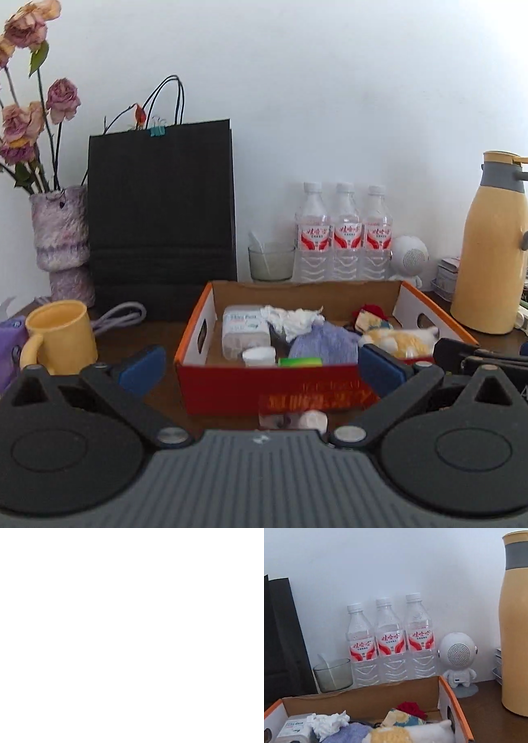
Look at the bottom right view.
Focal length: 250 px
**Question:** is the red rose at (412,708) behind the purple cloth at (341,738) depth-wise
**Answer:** yes

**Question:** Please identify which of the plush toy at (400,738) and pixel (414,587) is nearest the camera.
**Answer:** the plush toy at (400,738)

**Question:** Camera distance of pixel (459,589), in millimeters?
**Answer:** about 555 millimeters

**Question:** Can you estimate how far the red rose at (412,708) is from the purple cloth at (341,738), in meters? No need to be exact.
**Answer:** about 0.13 meters

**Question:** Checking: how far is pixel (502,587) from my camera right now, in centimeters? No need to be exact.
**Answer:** about 41 centimeters

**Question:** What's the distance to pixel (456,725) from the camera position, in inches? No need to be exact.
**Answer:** about 12 inches

